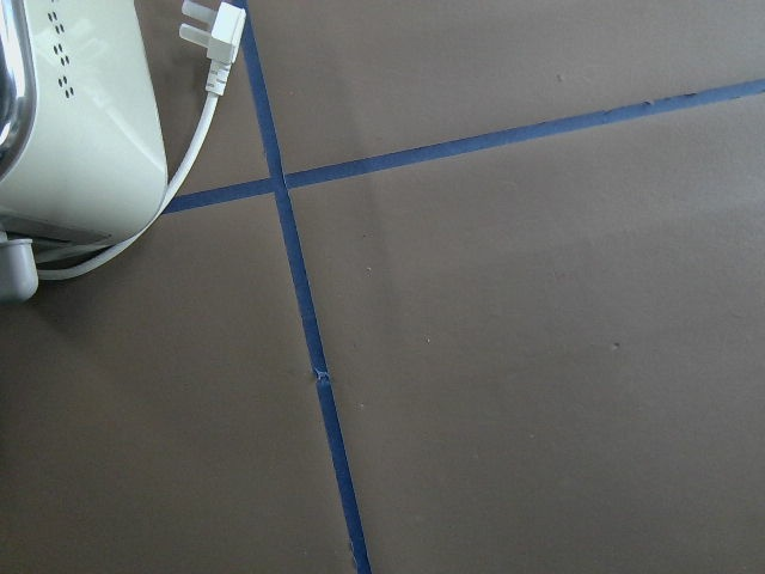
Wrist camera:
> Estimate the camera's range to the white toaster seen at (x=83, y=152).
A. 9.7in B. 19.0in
A.
